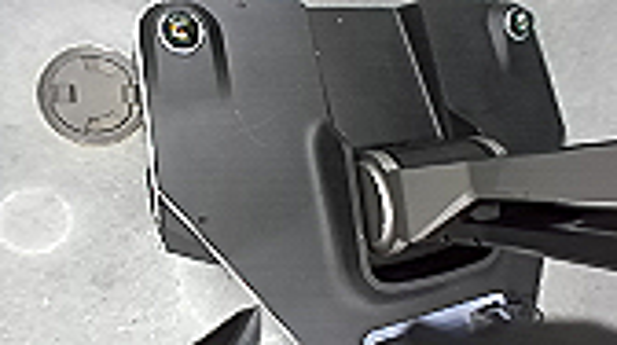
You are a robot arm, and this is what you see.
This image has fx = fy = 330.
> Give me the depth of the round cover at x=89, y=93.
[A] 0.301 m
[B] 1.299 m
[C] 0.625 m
C
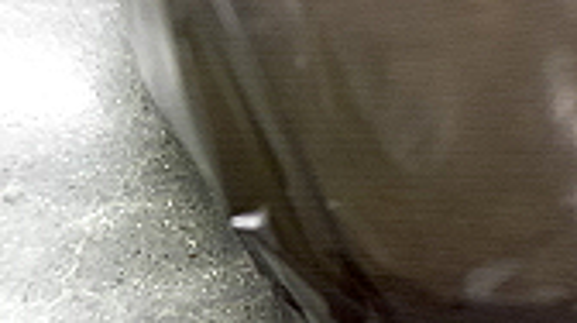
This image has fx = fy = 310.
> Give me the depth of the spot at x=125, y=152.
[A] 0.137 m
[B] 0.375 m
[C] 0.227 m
C
